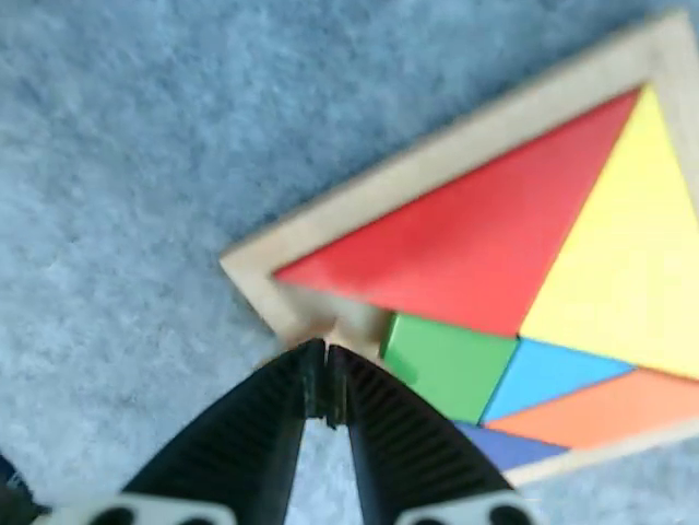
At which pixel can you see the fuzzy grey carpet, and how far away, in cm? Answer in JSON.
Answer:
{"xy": [132, 164], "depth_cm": 12.9}

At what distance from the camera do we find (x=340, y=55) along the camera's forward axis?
0.369ft

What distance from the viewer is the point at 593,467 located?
6.70 inches

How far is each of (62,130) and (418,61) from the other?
91mm

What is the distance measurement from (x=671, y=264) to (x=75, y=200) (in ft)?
0.51

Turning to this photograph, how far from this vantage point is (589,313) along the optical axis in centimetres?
13.0

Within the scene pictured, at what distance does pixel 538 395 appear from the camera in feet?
0.48

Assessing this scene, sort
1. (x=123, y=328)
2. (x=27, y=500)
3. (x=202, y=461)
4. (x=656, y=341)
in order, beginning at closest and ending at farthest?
(x=202, y=461) < (x=656, y=341) < (x=123, y=328) < (x=27, y=500)

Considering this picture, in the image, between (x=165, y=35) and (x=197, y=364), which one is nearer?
(x=165, y=35)

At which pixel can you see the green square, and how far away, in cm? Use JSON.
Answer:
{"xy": [448, 366], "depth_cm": 14.3}

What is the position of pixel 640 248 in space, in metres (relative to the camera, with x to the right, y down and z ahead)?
(0.067, -0.003, 0.120)

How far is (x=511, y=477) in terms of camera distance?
0.17 meters

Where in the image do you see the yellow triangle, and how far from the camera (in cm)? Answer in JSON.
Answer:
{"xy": [634, 264], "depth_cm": 12.2}

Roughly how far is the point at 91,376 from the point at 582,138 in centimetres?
16.8

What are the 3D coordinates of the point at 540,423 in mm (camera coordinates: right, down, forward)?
(54, 49, 151)

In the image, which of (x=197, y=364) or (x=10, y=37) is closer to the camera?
(x=10, y=37)

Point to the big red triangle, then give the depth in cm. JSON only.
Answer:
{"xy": [459, 246], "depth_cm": 12.3}

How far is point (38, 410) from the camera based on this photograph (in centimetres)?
18.1

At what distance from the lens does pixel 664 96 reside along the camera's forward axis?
10.3 centimetres

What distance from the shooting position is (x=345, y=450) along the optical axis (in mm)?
178

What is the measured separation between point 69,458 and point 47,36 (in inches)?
6.19
